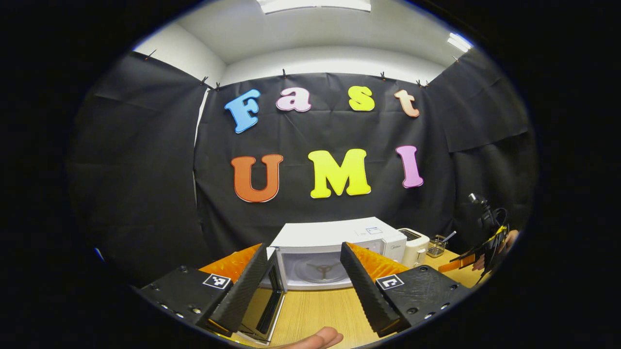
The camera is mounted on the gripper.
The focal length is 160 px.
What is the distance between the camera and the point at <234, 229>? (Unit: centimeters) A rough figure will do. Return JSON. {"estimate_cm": 76}
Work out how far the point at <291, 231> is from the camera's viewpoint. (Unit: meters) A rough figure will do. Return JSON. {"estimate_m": 0.51}
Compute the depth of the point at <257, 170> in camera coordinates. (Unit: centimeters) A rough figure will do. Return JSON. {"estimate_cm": 82}
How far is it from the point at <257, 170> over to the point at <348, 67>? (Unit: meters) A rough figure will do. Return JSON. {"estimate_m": 1.17}
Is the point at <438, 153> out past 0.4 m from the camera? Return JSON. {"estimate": true}
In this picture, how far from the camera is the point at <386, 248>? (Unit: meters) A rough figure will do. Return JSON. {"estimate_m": 0.34}
